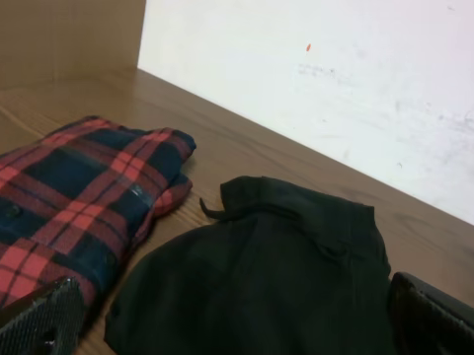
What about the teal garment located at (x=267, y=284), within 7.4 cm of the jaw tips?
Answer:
No.
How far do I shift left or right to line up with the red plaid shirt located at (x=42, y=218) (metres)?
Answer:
Left: 0.138 m.
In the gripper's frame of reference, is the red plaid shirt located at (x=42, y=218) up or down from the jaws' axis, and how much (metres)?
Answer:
Down: 0.059 m.
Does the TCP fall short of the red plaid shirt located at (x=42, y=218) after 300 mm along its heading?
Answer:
No.
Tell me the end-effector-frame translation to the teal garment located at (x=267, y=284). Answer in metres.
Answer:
Right: 0.031 m; down: 0.113 m; forward: 0.118 m.
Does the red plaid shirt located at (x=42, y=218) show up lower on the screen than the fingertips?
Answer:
No.
